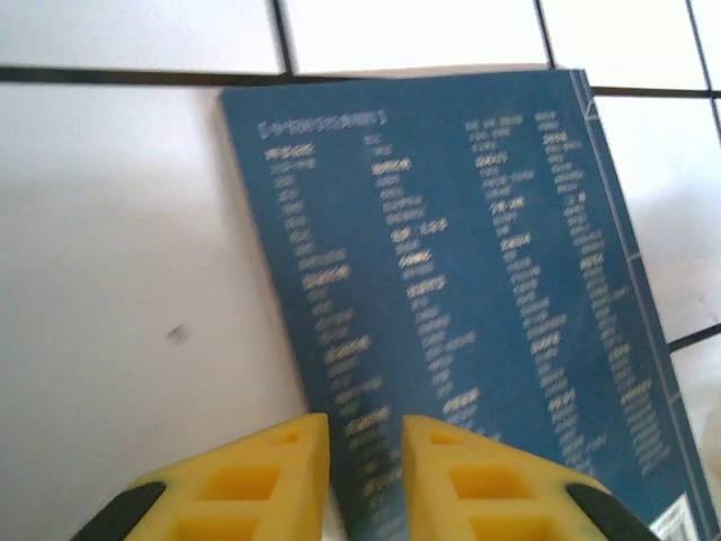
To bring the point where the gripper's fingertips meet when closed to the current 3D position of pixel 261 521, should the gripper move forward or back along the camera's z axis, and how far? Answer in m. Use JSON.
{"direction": "back", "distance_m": 0.037}

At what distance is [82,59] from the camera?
0.095m

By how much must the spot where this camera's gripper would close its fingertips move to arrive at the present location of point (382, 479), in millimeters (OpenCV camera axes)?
(4, 13, 8)

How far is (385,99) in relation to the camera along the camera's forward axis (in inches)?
4.57

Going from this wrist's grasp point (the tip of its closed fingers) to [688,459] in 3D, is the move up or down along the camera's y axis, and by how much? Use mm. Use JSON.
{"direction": "down", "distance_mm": 27}

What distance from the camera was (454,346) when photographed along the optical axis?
0.114 m

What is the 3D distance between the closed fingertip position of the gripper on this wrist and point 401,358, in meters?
0.021

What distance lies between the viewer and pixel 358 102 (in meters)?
0.113

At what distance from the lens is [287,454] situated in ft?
0.241

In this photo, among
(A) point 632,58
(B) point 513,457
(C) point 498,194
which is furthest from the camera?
(A) point 632,58

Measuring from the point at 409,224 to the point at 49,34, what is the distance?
0.089m

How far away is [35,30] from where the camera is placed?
0.092 meters

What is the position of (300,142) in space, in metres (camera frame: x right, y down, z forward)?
(-0.014, -0.031, 0.105)

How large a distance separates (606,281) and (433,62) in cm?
8.7

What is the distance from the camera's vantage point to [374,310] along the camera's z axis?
106 millimetres

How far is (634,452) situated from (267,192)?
13.2cm

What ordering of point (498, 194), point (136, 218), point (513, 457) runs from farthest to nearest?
point (498, 194)
point (136, 218)
point (513, 457)

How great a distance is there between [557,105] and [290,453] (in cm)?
13.3

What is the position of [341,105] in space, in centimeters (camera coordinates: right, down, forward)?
(-0.4, -4.2, 11.1)

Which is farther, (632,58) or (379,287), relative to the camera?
(632,58)

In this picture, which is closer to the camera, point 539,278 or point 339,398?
point 339,398

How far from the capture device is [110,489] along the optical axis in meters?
0.087

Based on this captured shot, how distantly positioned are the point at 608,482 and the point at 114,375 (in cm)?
13.4

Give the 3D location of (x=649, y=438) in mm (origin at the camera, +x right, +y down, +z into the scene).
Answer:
(91, 52, 139)

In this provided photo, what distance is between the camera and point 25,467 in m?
0.082

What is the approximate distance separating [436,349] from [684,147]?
0.154 m

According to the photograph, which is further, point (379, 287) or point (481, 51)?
point (481, 51)
